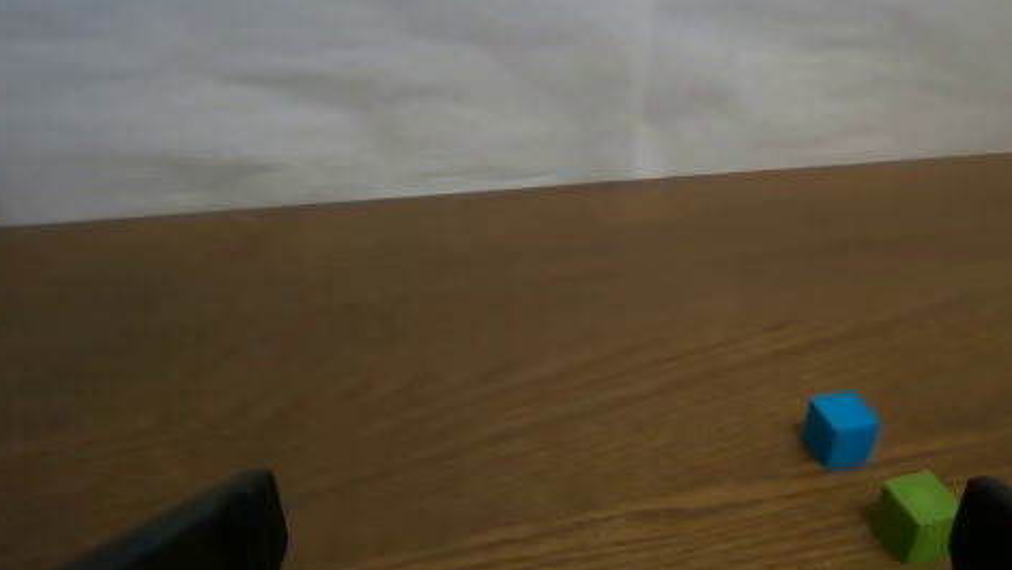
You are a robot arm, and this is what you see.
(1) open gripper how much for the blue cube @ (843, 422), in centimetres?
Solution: 3.7 cm
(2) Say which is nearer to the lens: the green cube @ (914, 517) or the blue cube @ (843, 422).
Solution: the green cube
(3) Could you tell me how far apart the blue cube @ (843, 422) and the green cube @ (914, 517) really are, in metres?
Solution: 0.061 m
